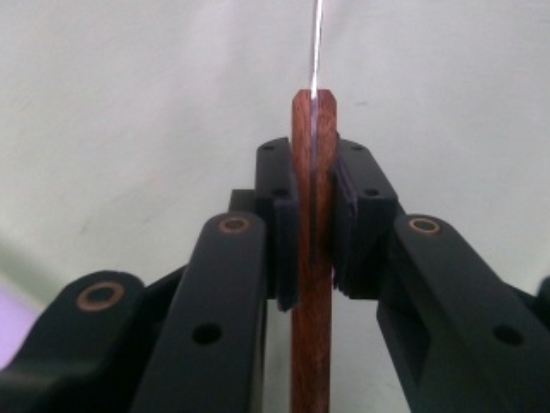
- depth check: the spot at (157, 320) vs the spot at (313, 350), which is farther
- the spot at (313, 350)
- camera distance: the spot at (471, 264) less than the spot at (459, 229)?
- yes
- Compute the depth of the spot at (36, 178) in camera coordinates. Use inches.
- 5 in
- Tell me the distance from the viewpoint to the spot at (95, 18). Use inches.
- 5 in
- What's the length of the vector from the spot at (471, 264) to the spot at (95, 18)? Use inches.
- 5 in
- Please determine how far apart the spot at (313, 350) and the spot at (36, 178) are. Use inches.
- 4 in
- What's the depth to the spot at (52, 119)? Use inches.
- 5 in
